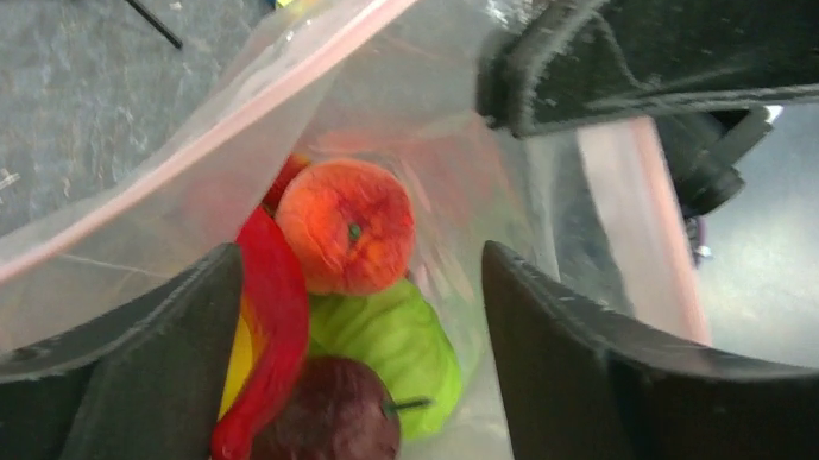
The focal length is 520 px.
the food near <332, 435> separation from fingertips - 0.064 m
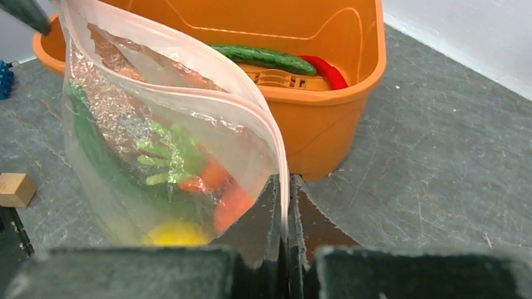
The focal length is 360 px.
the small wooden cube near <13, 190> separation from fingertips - 0.418 m
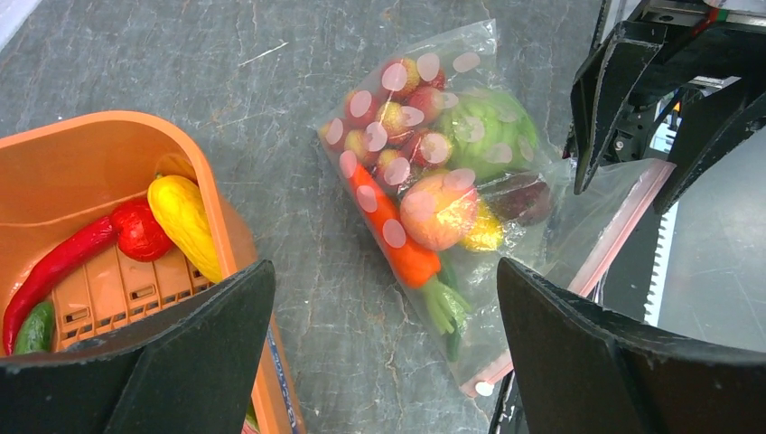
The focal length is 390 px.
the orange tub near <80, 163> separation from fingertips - 0.292 m
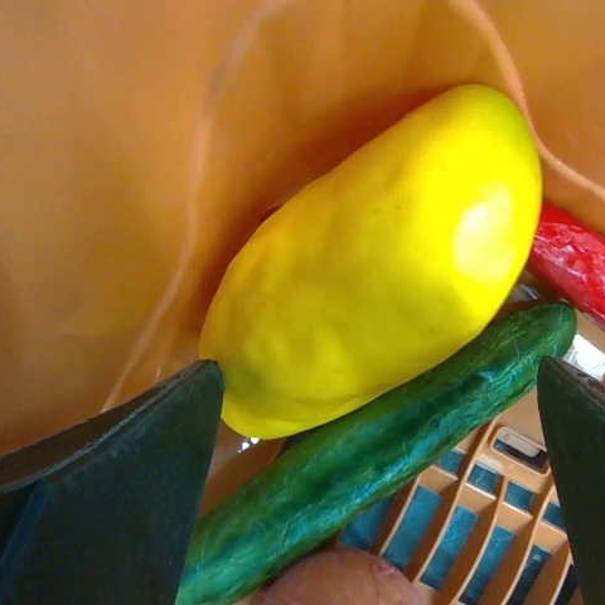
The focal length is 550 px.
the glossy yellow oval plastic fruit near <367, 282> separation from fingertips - 0.033 m
